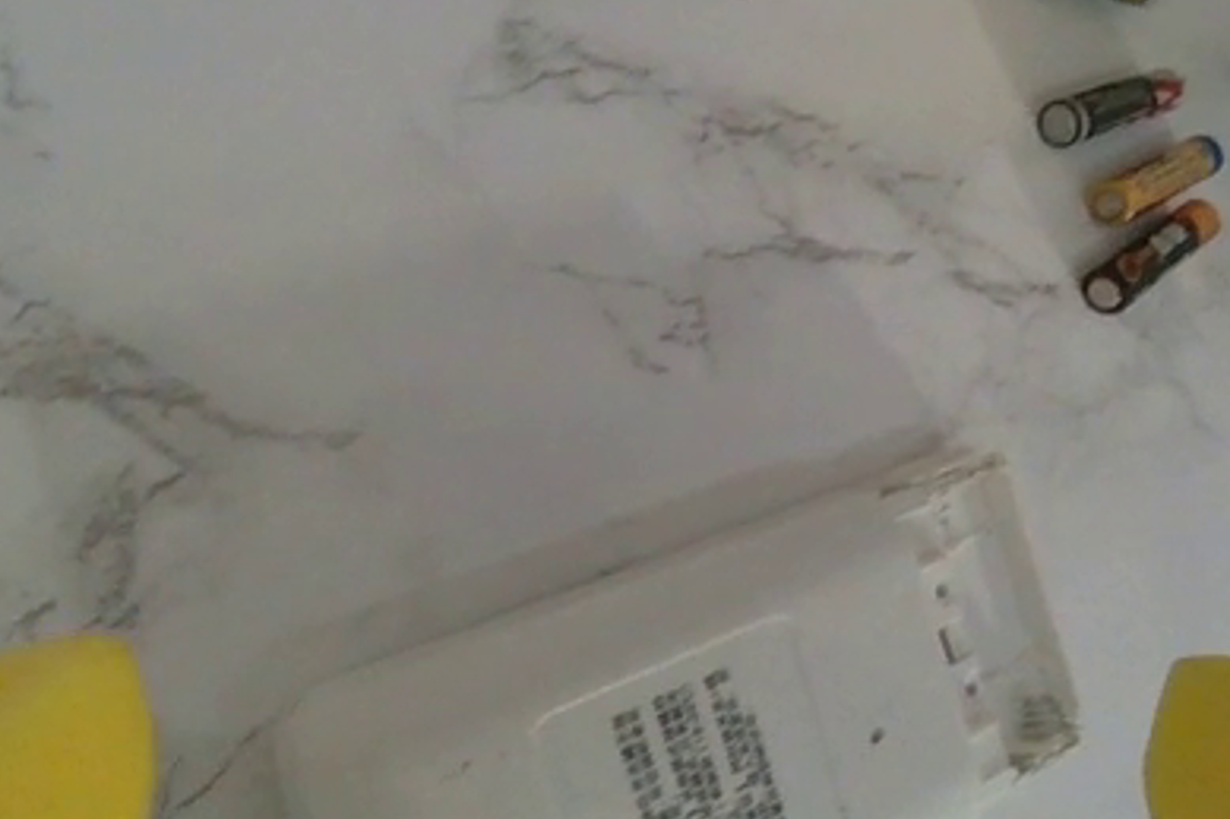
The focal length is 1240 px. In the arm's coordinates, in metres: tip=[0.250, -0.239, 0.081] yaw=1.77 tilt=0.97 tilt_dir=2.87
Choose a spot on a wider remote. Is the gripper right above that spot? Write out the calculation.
Wider remote: at (678, 792)
Spot straight below the gripper: (376, 710)
Error right in the picture ≈ 0.040 m
Error up in the picture ≈ -0.009 m
Picture right, in the arm's axes = (cos(yaw), sin(yaw)) = (cos(1.77), sin(1.77)) = (-0.198, 0.980)
Picture up, in the arm's axes = (-sin(yaw), cos(yaw)) = (-0.980, -0.198)
Move = error right × picture right + error up × picture up = 0.040 × (-0.198, 0.980) + (-0.009) × (-0.980, -0.198) = (0.001, 0.041) m
Target = tip + move = (0.250, -0.239) + (0.001, 0.041) = (0.251, -0.198) m
Length of the move = √(0.001² + 0.041²) = 0.041 m
Lined up (within 0.02 m)? 0.041 ≥ 0.02, so no
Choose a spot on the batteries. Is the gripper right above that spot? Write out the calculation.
Batteries: at (1155, 175)
Spot straight below the gripper: (376, 710)
Error right in the picture ≈ 0.163 m
Error up in the picture ≈ 0.111 m
Picture right, in the arm's axes = (cos(yaw), sin(yaw)) = (cos(1.77), sin(1.77)) = (-0.198, 0.980)
Picture up, in the arm's axes = (-sin(yaw), cos(yaw)) = (-0.980, -0.198)
Move = error right × picture right + error up × picture up = 0.163 × (-0.198, 0.980) + 0.111 × (-0.980, -0.198) = (-0.141, 0.138) m
Target = tip + move = (0.250, -0.239) + (-0.141, 0.138) = (0.109, -0.101) m
Length of the move = √((-0.141)² + 0.138²) = 0.197 m
Lined up (within 0.02 m)? 0.197 ≥ 0.02, so no
